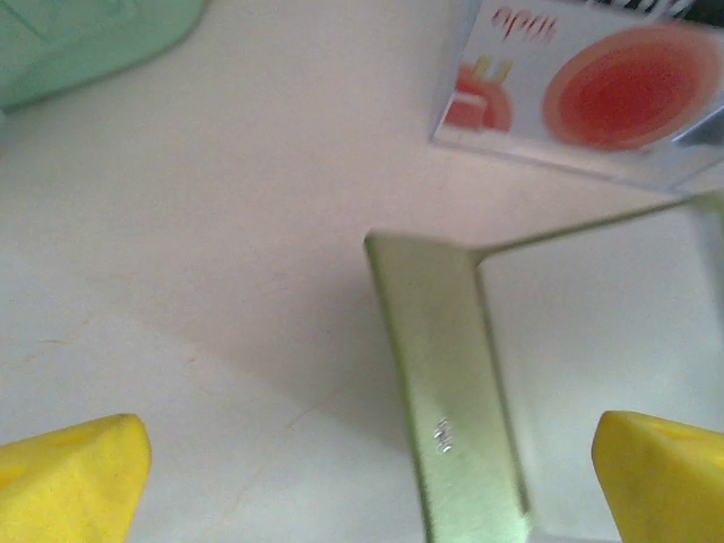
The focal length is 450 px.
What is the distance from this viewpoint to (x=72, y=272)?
0.548ft

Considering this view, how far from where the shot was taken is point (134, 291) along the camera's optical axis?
16.8cm

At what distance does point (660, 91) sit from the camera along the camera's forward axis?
14.7 cm

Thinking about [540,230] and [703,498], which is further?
[540,230]

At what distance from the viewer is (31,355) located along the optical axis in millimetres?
164

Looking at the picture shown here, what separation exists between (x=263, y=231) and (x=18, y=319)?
9.7 centimetres

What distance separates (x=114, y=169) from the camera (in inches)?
6.69

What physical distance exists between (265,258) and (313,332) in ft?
0.111

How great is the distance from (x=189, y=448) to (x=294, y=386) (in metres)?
0.045

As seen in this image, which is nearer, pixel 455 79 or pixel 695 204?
pixel 695 204

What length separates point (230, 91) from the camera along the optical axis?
0.174 m

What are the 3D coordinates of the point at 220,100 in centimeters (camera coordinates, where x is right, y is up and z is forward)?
(-5.6, 6.7, 17.4)

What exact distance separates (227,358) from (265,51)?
12.1cm

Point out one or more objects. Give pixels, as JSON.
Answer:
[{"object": "small olive-green fold-over card holder", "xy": [447, 372]}, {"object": "clear plastic tray", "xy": [544, 157]}]

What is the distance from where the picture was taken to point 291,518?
0.165 meters

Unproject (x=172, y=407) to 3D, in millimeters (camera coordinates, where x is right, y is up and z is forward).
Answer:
(-71, -51, 166)

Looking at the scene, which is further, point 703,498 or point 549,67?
point 549,67

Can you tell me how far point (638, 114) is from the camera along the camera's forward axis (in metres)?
0.157
